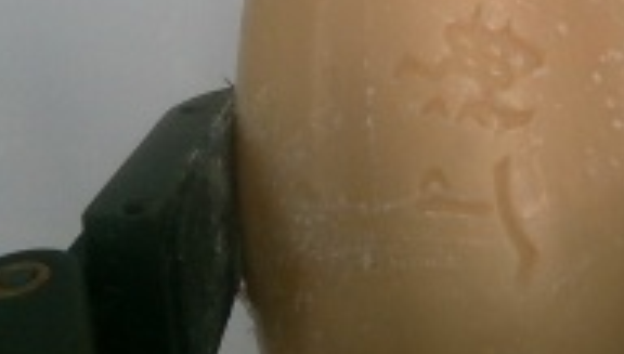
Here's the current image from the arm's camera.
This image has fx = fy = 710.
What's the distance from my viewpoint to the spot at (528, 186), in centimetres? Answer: The spot at (528, 186) sits about 7.4 centimetres away.
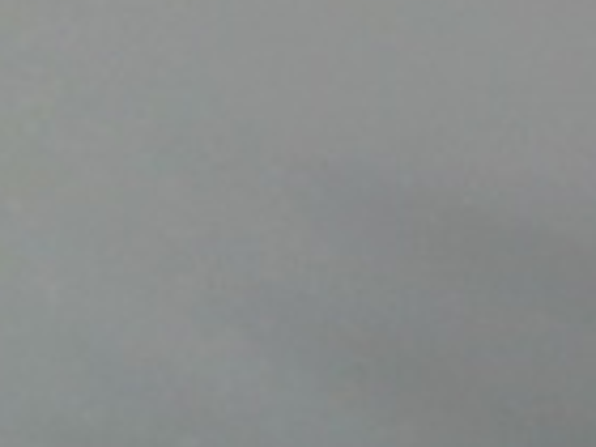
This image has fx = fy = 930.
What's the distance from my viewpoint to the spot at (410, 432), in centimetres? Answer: The spot at (410, 432) sits about 13.0 centimetres away.
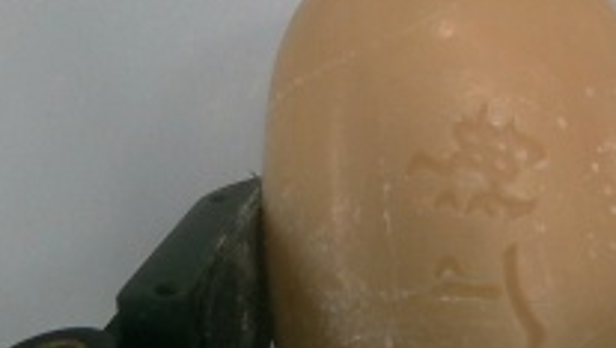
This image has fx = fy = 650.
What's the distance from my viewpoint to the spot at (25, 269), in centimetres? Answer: The spot at (25, 269) sits about 11.4 centimetres away.
